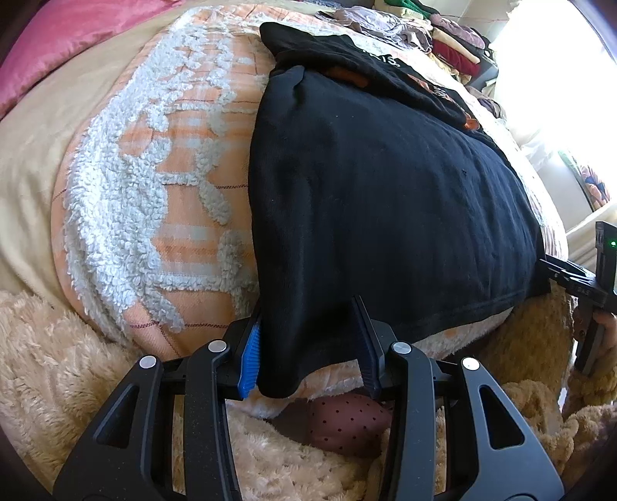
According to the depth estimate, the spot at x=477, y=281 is 16.1cm from the camera.
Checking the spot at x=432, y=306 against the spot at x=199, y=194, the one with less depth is the spot at x=199, y=194.
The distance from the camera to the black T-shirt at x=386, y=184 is 13.9cm.
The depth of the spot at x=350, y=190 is 12.6cm.
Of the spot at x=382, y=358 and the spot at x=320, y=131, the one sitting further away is the spot at x=320, y=131.
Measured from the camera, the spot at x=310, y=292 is 11.4cm away.
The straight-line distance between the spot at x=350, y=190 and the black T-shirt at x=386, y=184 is 3.0cm.
